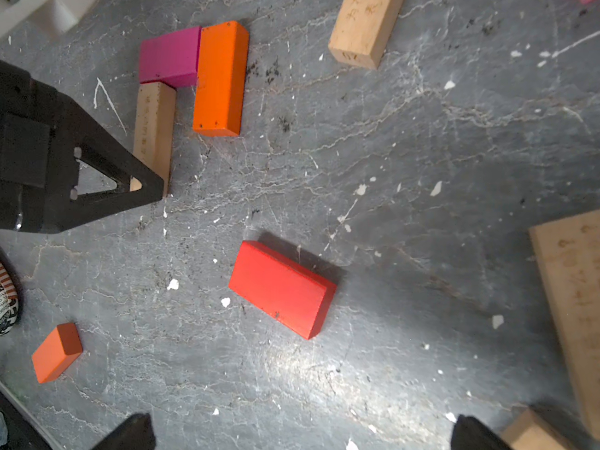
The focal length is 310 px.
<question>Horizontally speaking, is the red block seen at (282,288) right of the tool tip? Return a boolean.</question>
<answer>false</answer>
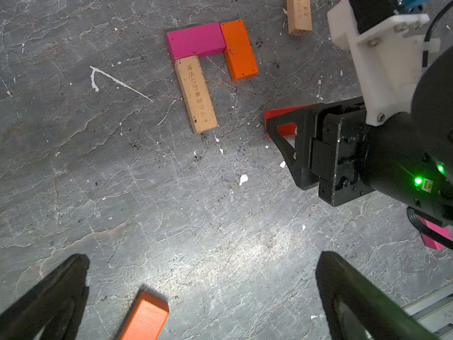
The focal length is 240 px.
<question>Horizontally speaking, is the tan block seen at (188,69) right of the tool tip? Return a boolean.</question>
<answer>false</answer>
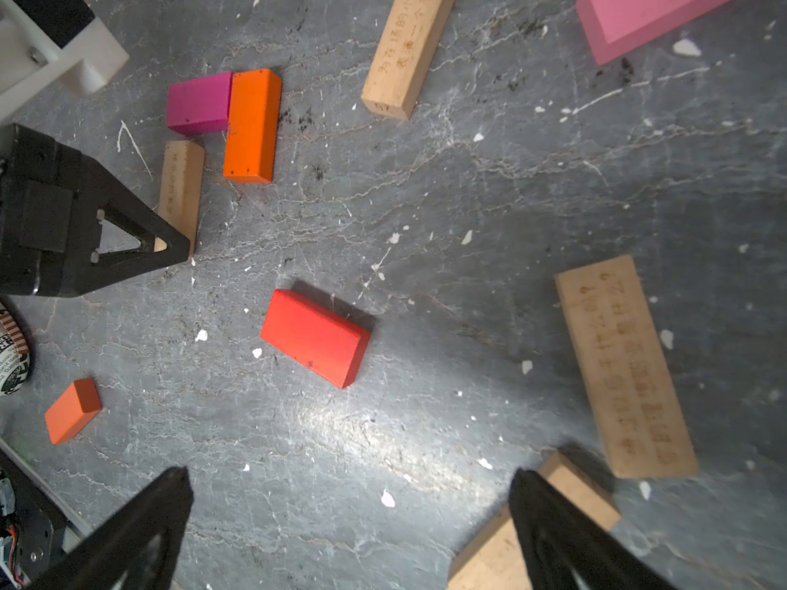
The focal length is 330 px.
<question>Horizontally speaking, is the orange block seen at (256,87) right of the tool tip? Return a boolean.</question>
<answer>false</answer>
